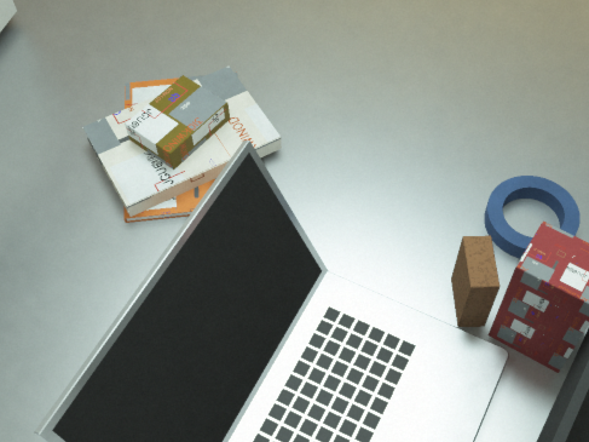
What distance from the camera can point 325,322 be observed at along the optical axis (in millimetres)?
917

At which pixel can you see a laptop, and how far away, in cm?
(271, 383), 87.8 cm

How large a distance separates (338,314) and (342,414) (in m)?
0.121

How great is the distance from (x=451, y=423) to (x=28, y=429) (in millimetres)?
461

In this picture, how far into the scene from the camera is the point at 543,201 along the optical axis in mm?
1016

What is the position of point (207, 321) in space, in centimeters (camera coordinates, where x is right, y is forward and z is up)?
(-8.8, 79.8, -10.1)

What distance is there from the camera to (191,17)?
1.229 m

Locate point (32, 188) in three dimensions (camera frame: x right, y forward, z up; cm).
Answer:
(-34.6, 105.3, 4.3)

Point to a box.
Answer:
(178,121)

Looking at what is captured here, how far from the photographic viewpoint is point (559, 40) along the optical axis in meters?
1.182

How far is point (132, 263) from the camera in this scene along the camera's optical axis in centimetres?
98.4

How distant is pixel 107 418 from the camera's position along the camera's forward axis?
2.321ft

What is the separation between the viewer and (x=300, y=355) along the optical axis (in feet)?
2.938

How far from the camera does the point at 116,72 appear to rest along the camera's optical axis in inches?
45.97

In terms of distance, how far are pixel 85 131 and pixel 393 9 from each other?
507 millimetres
